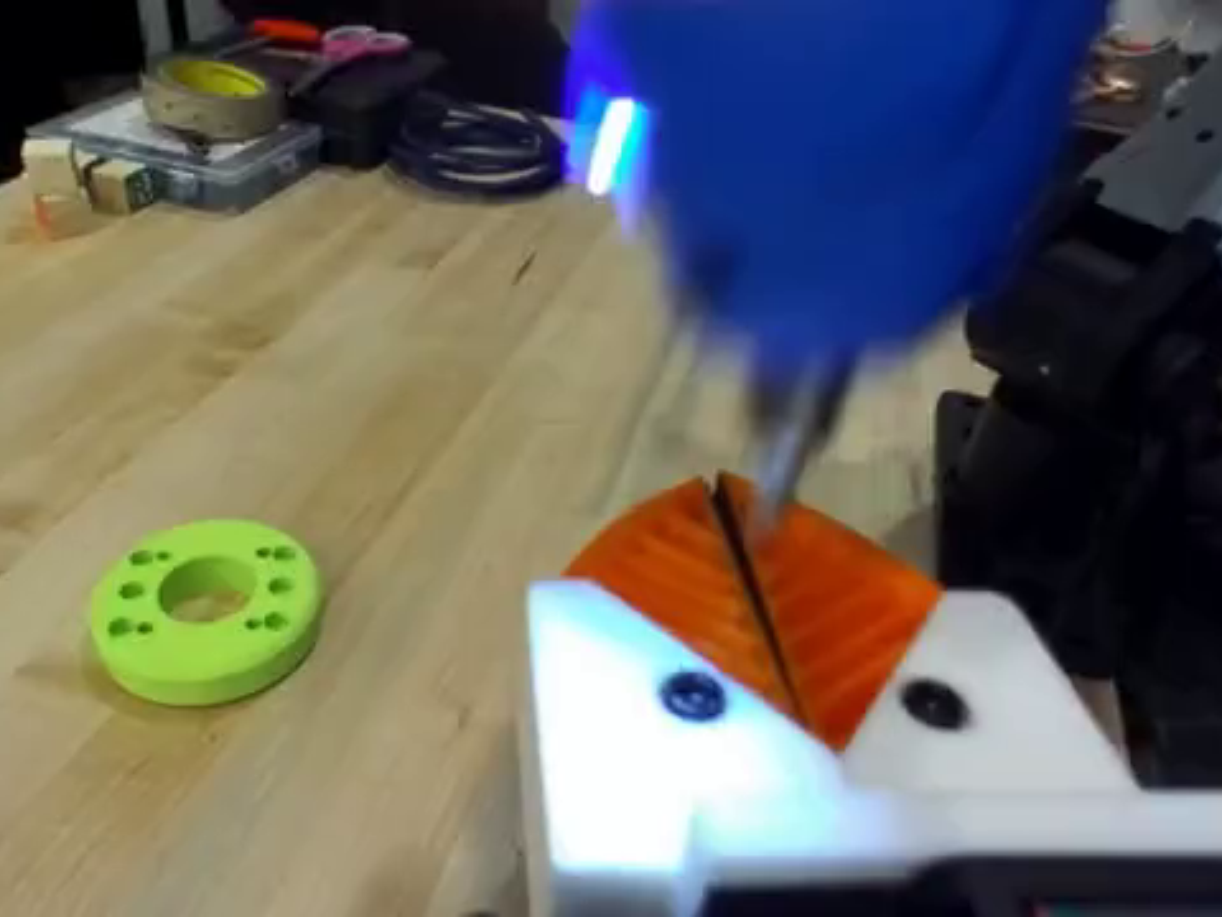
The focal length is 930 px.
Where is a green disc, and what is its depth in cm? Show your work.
Location: (225, 571)
Edge pixels: (90, 612), (319, 612)
Size in the image = 319 − 90 = 229 px
True size ≈ 8.6 cm
Depth = focal length × true size ÷ size in the image = 930 × 8.6 ÷ 229 = 34.9 cm
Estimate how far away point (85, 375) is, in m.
0.519
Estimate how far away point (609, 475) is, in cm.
47.3
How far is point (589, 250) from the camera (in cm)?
68.4
